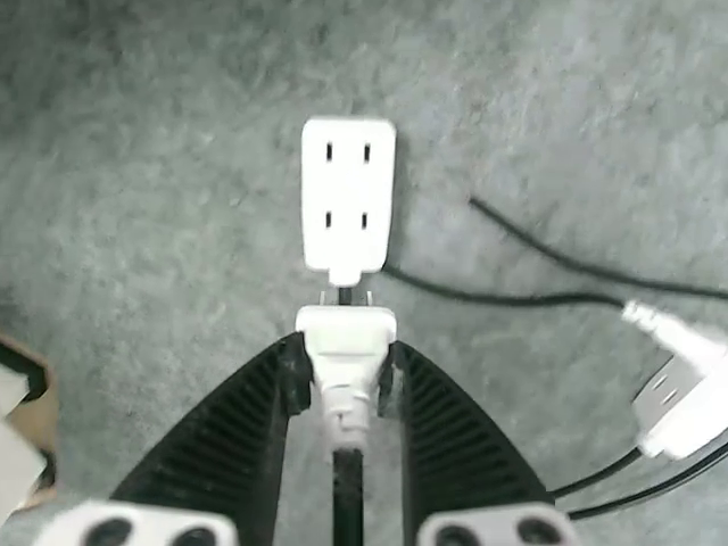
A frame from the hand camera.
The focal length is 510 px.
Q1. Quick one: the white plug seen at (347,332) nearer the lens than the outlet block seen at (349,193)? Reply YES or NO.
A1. YES

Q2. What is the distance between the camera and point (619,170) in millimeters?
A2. I'd estimate 181 millimetres.

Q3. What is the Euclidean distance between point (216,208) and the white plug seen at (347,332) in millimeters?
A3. Best guess: 91 millimetres.

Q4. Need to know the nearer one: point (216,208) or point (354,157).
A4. The nearer one is point (354,157).

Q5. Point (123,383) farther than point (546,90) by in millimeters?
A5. It's 54 millimetres deeper.

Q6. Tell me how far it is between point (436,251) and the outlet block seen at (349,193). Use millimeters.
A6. I'd say 48 millimetres.

